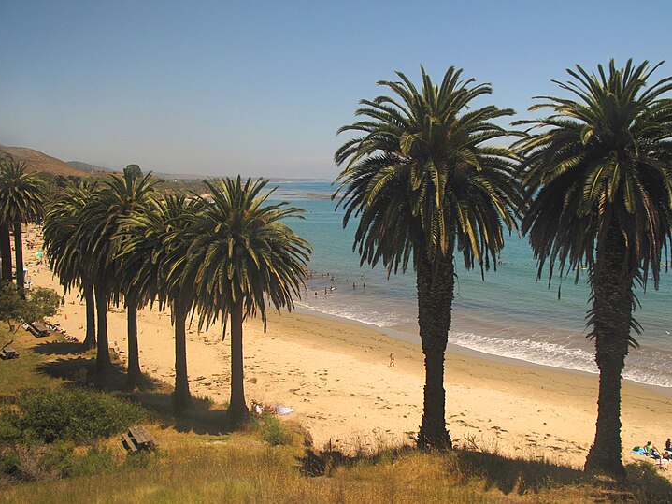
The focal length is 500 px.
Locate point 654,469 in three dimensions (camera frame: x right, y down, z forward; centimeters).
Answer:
(1039, 710, 1624)

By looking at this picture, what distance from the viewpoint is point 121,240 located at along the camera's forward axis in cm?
1831

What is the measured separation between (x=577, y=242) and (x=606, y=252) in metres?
0.82

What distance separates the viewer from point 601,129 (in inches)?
446

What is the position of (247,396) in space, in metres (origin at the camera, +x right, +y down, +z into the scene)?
(-4.12, 6.73, 23.50)

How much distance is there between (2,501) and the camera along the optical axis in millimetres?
9432

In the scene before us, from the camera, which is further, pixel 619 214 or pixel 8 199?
pixel 8 199

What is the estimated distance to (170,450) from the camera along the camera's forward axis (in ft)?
46.3

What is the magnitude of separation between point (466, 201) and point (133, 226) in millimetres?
12007

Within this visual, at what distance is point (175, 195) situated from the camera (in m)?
20.3

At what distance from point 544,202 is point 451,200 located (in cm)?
224

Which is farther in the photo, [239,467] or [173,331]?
[173,331]

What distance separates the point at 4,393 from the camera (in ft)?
59.0

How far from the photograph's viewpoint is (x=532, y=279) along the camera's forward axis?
57.9 metres

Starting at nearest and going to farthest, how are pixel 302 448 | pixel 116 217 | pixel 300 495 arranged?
pixel 300 495, pixel 302 448, pixel 116 217

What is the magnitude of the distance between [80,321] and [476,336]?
94.7 ft

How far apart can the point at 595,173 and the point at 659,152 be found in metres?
1.82

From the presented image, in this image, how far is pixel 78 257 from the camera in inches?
804

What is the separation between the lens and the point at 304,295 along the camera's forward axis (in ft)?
174

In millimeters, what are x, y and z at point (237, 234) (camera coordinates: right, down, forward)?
(-3183, -576, 16419)

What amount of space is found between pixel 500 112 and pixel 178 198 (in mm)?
12559

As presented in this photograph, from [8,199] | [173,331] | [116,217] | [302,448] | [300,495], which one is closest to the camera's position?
[300,495]

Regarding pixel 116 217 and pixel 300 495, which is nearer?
pixel 300 495
